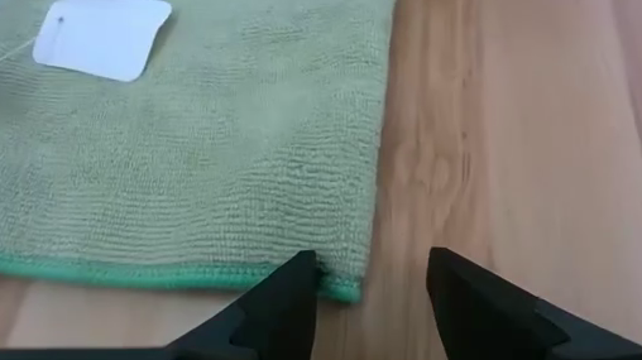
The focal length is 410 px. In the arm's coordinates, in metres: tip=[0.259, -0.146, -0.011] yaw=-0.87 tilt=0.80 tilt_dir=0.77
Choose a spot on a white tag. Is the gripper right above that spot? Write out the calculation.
White tag: at (104, 33)
Where the gripper would land: (371, 267)
Gap right in the picture ≈ -0.097 m
Gap up in the picture ≈ 0.093 m
Picture right, in the arm's axes = (cos(yaw), sin(yaw)) = (cos(-0.87), sin(-0.87)) = (0.645, -0.764)
Picture up, in the arm's axes = (-sin(yaw), cos(yaw)) = (0.764, 0.645)
Move = gap right × picture right + gap up × picture up = -0.097 × (0.645, -0.764) + 0.093 × (0.764, 0.645) = (0.008, 0.134) m
New position = tip + move = (0.259, -0.146) + (0.008, 0.134) = (0.267, -0.012) m
Length of the move = √(0.008² + 0.134²) = 0.134 m
Lined up (within 0.02 m)? 0.134 ≥ 0.02, so no
